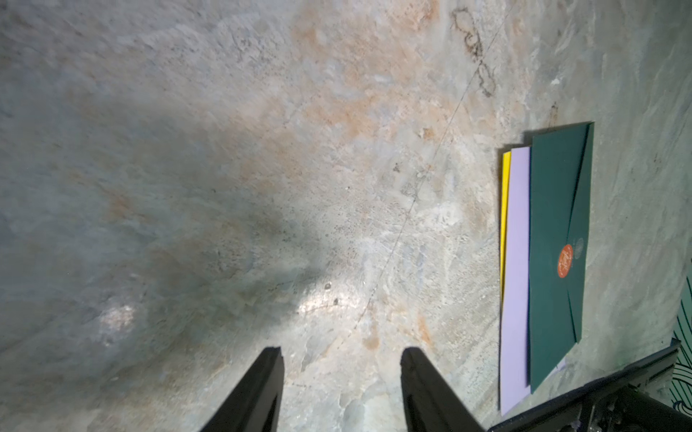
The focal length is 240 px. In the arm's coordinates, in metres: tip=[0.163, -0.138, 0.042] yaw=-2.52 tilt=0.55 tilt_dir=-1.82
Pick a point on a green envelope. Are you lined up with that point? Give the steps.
Green envelope: at (554, 224)
Where the gripper would land: (311, 312)
Error right in the image ≈ 0.228 m
Error up in the image ≈ 0.031 m
Image right, in the arm's axes = (cos(yaw), sin(yaw)) = (cos(-2.52), sin(-2.52)) = (-0.813, -0.582)
Image up, in the arm's axes = (-sin(yaw), cos(yaw)) = (0.582, -0.813)
Move = error right × image right + error up × image up = 0.228 × (-0.813, -0.582) + 0.031 × (0.582, -0.813) = (-0.167, -0.158) m
Target = tip + move = (0.163, -0.138) + (-0.167, -0.158) = (-0.004, -0.296) m
Distance to move = √((-0.167)² + (-0.158)²) = 0.230 m
Lined up (within 0.02 m)? 0.230 ≥ 0.02, so no
